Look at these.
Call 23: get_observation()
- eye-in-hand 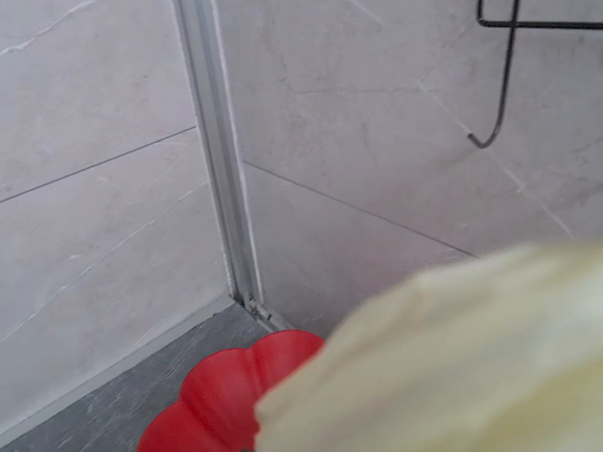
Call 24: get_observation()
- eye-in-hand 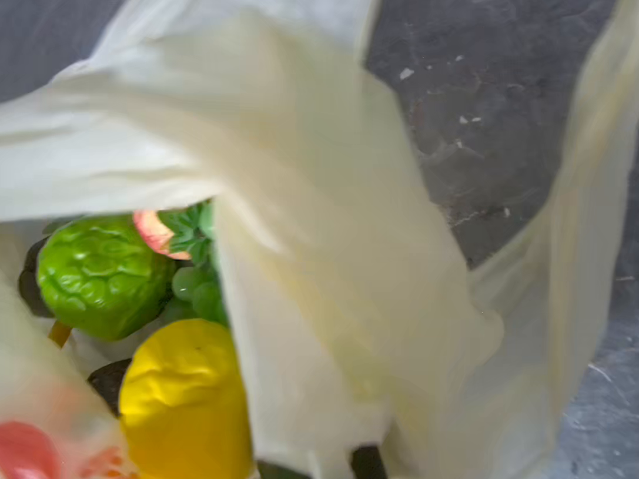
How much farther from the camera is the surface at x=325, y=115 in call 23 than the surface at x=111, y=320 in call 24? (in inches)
7 inches
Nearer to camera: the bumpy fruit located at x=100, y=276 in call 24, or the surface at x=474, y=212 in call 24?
the surface at x=474, y=212 in call 24
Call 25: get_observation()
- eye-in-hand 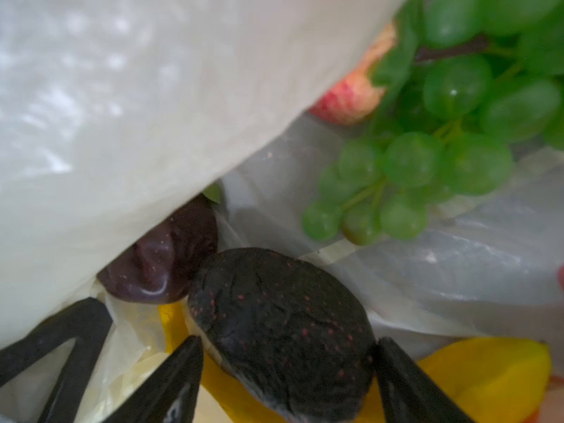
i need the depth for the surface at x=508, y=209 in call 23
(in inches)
about 11 inches
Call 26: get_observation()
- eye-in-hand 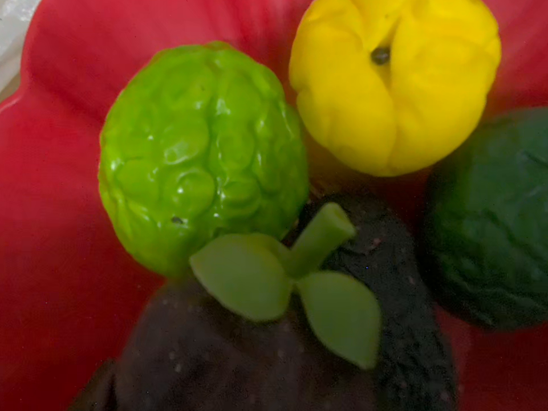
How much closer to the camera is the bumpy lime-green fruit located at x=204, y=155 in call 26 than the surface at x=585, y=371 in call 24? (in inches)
2 inches
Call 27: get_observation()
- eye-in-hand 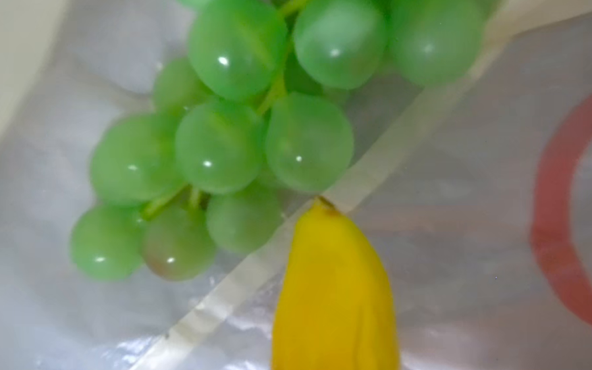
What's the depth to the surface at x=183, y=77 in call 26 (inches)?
about 4 inches
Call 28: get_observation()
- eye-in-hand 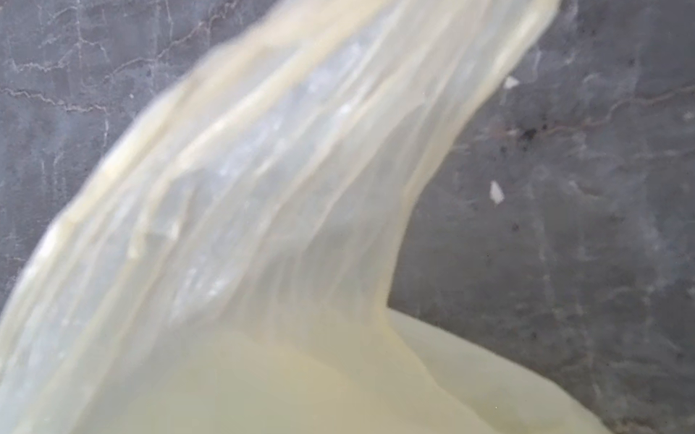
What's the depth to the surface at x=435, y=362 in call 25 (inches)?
about 4 inches
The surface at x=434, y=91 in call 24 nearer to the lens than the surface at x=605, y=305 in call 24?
nope
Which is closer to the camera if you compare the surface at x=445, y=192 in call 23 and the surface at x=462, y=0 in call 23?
the surface at x=462, y=0 in call 23
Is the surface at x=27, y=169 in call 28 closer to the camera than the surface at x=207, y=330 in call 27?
nope
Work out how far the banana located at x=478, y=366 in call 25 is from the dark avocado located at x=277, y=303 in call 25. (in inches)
about 3 inches
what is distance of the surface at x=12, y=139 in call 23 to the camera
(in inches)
about 14 inches
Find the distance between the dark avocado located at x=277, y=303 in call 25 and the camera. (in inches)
about 3 inches
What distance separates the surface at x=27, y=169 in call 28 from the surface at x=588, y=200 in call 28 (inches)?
about 8 inches
